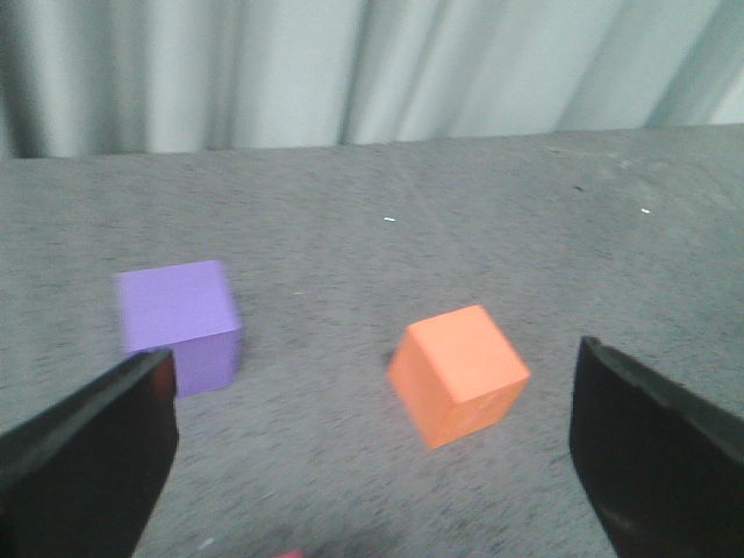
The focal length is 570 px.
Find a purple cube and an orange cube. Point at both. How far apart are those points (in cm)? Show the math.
Purple cube: pixel (180, 322), depth ≈ 33.7 cm
Orange cube: pixel (456, 372), depth ≈ 35.3 cm
Offset in the image plane ≈ 16.8 cm
Depth offset = 35.3 - 33.7 = 1.6 cm
Straight-line distance = √(offset in the image plane² + depth offset²) = √(16.8² + 1.6²) = 16.9 cm
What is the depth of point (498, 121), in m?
0.70
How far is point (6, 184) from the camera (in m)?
0.47
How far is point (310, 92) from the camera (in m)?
0.57
